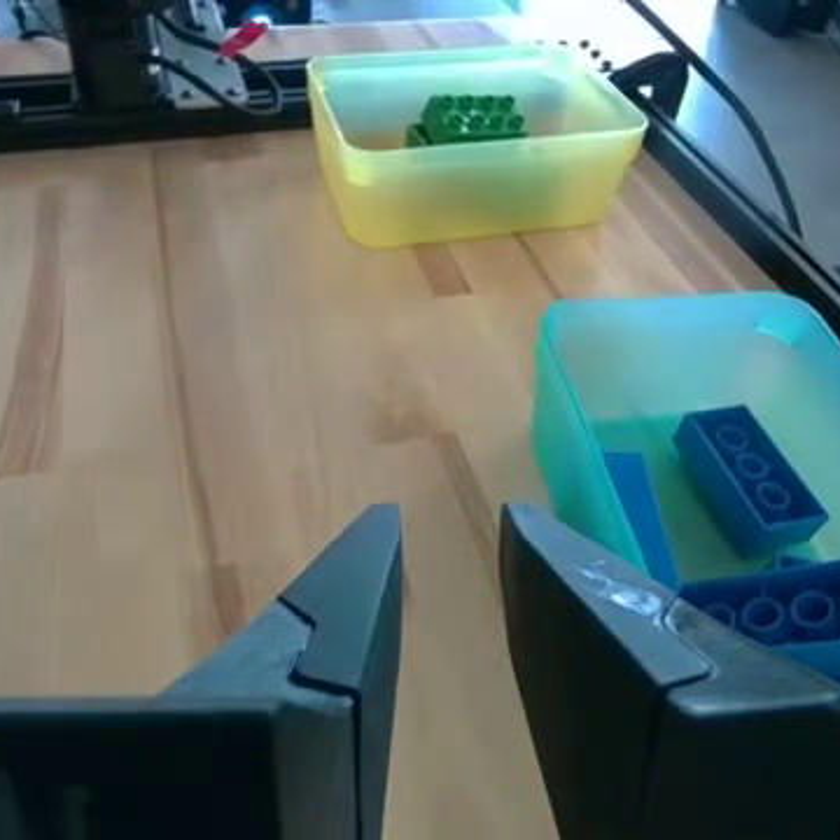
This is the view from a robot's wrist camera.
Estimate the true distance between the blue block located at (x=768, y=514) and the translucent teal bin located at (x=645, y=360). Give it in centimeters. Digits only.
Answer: 8.4
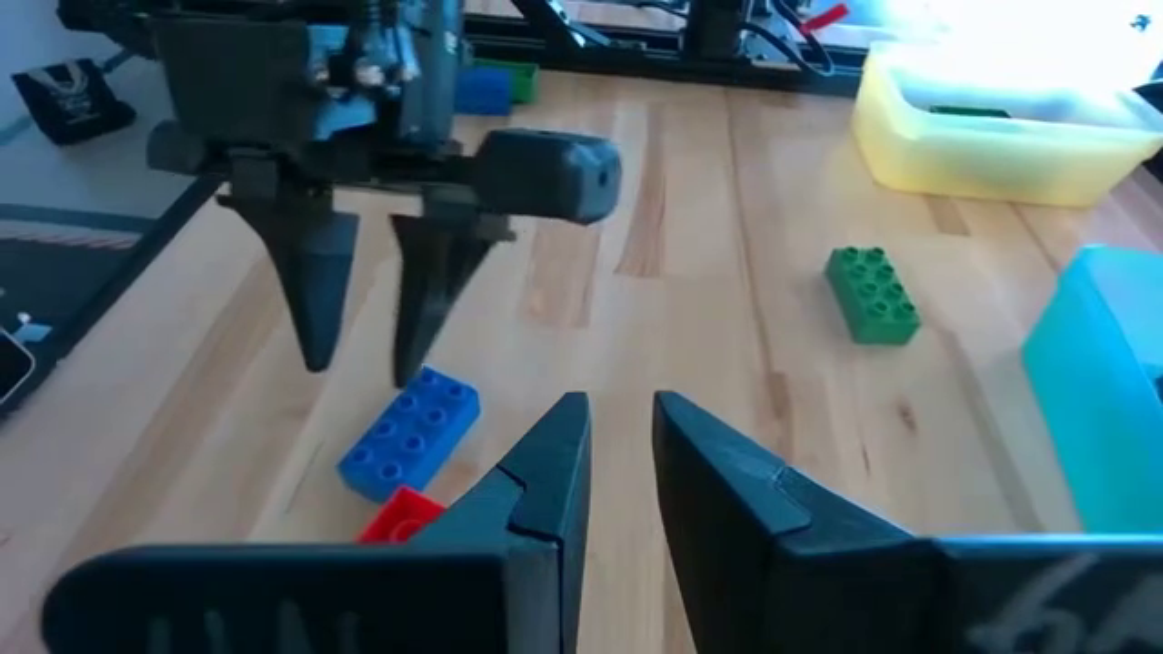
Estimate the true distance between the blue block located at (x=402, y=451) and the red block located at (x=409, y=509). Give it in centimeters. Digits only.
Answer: 2.8
